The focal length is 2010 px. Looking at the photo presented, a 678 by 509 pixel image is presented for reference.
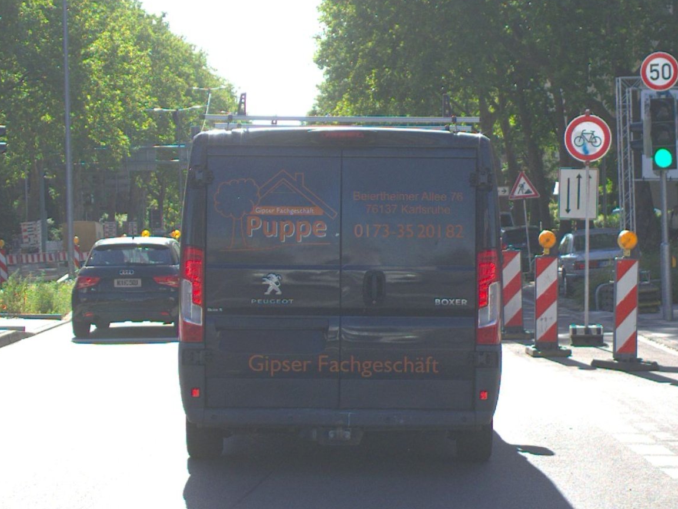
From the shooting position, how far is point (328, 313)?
12121 mm

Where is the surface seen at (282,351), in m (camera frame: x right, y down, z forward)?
(-0.34, 0.58, 12.16)

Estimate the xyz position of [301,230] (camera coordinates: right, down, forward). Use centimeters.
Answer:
(-23, -14, 1213)

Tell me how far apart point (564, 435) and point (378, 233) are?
3804 millimetres

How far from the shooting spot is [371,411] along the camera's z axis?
477 inches

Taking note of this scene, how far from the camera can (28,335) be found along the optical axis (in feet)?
89.9

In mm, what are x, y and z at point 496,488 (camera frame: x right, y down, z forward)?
(970, 1429, 12382)

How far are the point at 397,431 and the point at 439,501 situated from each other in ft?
1.85

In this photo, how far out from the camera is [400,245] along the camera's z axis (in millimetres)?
12088

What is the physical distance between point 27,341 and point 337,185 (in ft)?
51.4

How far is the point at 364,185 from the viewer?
12103 mm

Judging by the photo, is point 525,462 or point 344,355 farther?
point 525,462

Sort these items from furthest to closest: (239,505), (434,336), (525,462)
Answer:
(525,462), (434,336), (239,505)

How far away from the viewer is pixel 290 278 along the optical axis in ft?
39.6

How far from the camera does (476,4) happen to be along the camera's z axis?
48.3 m

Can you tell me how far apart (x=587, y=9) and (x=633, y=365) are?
28.9 meters

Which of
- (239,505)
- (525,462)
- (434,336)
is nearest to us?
(239,505)

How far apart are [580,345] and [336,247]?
14.0 metres

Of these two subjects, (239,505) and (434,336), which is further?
(434,336)

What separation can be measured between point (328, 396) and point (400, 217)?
3.78 feet

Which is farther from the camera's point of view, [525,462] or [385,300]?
[525,462]

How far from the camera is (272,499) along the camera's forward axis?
11.7 m

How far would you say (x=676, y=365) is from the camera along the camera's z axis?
883 inches
